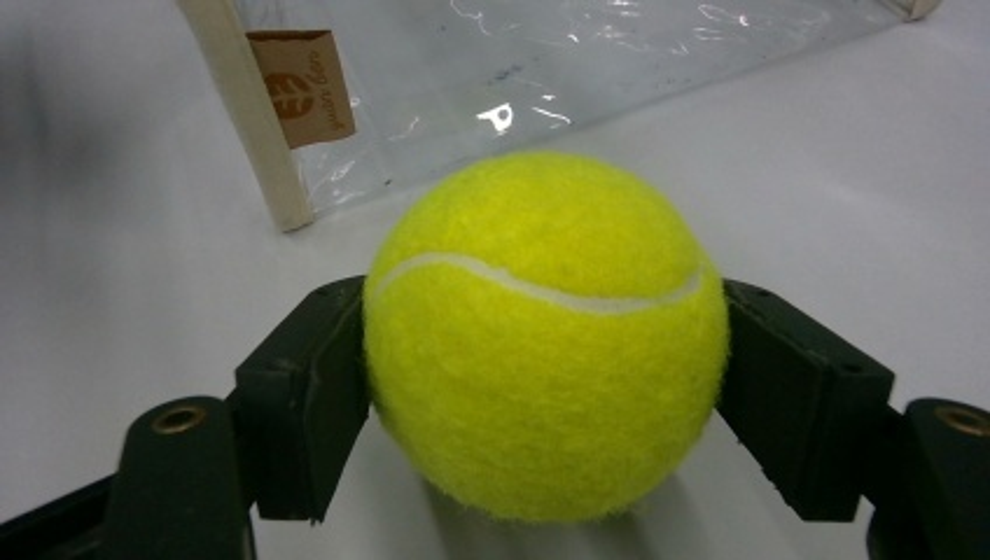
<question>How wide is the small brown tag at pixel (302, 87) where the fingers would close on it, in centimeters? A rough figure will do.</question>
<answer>2cm</answer>
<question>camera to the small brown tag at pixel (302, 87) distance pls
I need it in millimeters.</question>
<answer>117mm</answer>
